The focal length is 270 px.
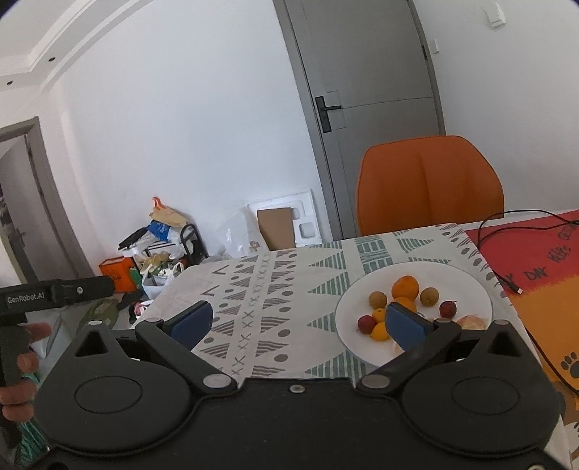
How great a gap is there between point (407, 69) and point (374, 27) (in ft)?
1.12

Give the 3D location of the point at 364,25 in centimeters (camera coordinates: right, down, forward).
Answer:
(40.8, -132.3, 124.1)

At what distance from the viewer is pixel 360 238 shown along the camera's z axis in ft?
1.92

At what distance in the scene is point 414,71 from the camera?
1330mm

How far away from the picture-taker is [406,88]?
1392 millimetres

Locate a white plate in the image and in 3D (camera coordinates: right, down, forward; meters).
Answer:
(467, 289), at (0.230, 0.067, 0.313)

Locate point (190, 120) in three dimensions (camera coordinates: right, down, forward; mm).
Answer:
(-741, -831, 1636)

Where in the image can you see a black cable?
(507, 282)

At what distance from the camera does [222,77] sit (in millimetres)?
1491

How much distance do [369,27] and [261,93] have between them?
819 millimetres

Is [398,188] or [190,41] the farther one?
[190,41]

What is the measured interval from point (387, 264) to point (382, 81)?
4.674 ft

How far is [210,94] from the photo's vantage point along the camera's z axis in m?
1.55

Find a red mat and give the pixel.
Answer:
(536,253)

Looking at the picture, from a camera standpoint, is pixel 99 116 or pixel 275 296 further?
pixel 99 116

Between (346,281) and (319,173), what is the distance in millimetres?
1350

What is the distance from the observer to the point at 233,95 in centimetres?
154.2

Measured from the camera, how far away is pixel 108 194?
6.418 feet

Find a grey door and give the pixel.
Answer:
(366, 90)

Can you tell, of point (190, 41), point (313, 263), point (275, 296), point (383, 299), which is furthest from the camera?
point (190, 41)

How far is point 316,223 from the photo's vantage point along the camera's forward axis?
1833mm

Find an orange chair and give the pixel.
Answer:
[431, 184]
